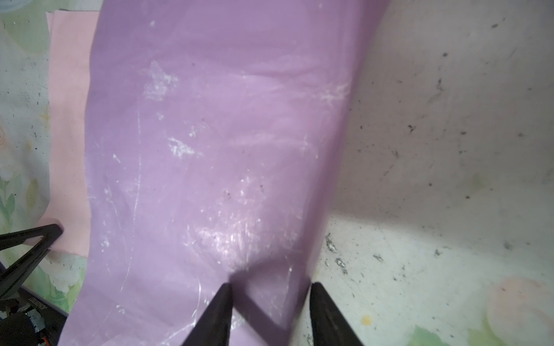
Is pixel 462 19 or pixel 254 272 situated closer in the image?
pixel 254 272

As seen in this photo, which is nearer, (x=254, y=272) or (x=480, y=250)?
(x=254, y=272)

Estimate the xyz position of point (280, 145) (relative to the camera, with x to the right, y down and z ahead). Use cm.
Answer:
(0.4, -1.5, 8.0)

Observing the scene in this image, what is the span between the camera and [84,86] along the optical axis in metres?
0.218

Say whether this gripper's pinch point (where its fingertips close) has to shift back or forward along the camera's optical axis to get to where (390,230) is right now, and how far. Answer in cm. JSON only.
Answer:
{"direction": "forward", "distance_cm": 4.0}

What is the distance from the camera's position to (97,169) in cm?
11.1

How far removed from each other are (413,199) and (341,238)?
0.054 m

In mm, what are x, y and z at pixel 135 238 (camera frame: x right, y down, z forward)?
(-72, 27, 103)

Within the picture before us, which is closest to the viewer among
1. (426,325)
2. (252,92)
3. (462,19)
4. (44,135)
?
(252,92)

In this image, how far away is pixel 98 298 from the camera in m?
0.120

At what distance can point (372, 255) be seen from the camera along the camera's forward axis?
0.141 meters

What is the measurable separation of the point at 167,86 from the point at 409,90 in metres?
0.138

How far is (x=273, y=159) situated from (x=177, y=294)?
3.16 inches

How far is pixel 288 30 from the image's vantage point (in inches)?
3.03

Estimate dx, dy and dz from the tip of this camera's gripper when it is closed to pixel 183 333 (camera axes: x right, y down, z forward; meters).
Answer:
(-0.045, 0.022, 0.006)

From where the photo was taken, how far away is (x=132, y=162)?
10.1 cm

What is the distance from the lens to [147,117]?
95 mm

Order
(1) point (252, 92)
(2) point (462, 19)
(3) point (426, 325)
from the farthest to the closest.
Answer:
1. (3) point (426, 325)
2. (2) point (462, 19)
3. (1) point (252, 92)

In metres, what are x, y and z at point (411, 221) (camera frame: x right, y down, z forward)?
(0.094, 0.024, 0.130)

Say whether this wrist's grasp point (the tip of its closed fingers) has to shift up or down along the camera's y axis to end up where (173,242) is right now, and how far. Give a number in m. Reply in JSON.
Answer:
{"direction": "up", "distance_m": 0.024}

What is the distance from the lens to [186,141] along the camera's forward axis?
0.288 ft

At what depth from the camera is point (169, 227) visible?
9.4 centimetres

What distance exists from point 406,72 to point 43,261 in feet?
1.688

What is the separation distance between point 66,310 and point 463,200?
508 millimetres

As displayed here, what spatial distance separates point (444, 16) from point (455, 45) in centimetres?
1.6

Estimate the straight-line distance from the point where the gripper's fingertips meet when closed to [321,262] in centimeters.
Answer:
7.3

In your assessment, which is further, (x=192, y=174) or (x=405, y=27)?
(x=405, y=27)
